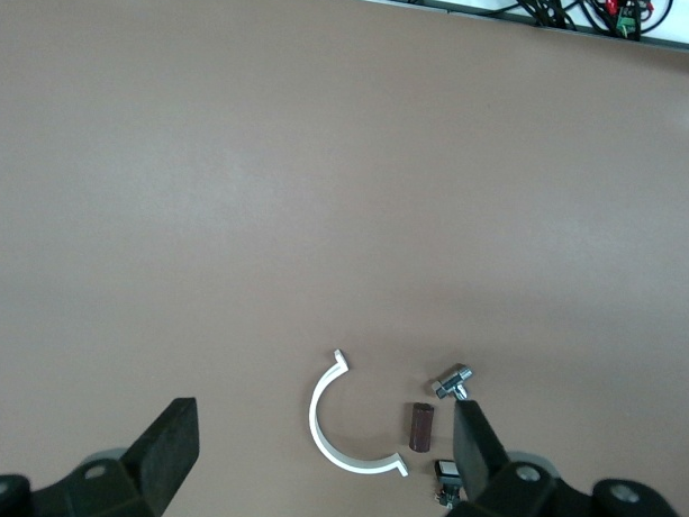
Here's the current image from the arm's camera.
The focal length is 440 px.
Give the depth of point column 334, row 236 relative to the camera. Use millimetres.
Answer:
613 mm.
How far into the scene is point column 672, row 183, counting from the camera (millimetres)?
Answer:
605 mm.
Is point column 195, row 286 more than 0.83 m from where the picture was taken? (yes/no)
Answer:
No.
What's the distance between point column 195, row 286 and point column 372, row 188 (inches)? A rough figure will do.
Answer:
11 in.
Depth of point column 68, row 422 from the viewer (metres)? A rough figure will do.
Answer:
0.63 m.
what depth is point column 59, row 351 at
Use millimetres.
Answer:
624 mm.
